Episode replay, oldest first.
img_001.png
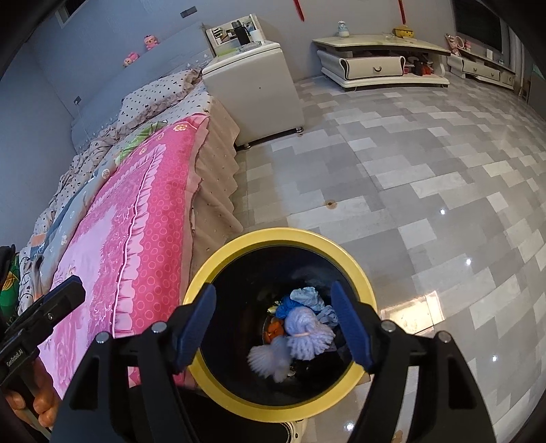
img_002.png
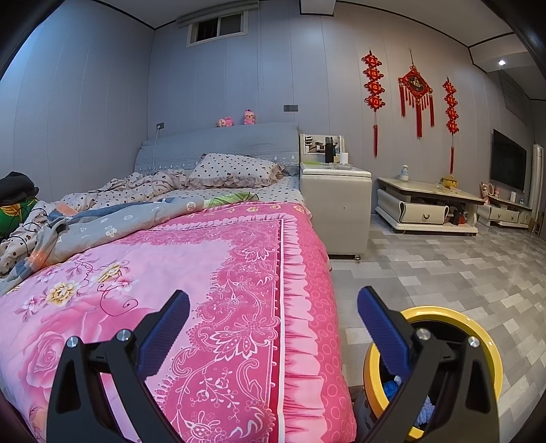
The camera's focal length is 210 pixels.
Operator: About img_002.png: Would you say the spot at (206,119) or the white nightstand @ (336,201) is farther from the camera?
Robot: Looking at the spot at (206,119) and the white nightstand @ (336,201), the one further back is the spot at (206,119).
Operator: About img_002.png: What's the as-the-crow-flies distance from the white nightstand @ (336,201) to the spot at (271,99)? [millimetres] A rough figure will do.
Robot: Taking depth into account, the white nightstand @ (336,201) and the spot at (271,99) are 1597 mm apart.
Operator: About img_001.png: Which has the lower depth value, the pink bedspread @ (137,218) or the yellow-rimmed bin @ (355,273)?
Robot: From the camera's viewpoint, the closer of the pink bedspread @ (137,218) and the yellow-rimmed bin @ (355,273) is the yellow-rimmed bin.
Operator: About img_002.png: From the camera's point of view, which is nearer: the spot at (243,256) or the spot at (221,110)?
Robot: When the spot at (243,256) and the spot at (221,110) are compared by distance to the camera, the closer is the spot at (243,256).
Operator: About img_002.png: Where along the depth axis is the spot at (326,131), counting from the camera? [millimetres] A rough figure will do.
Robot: From the lens, the spot at (326,131) is about 2117 mm away.
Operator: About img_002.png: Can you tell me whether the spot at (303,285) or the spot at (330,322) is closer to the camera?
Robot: Comparing how far the spot at (303,285) and the spot at (330,322) are from the camera, the nearer is the spot at (330,322).
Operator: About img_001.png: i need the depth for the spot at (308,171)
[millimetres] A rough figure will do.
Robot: The spot at (308,171) appears at a camera distance of 1014 mm.
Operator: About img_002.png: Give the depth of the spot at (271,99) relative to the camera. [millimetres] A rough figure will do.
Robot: In camera coordinates, the spot at (271,99) has a depth of 2047 mm.
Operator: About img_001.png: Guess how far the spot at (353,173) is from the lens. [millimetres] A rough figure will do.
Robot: The distance from the camera to the spot at (353,173) is 921 mm.
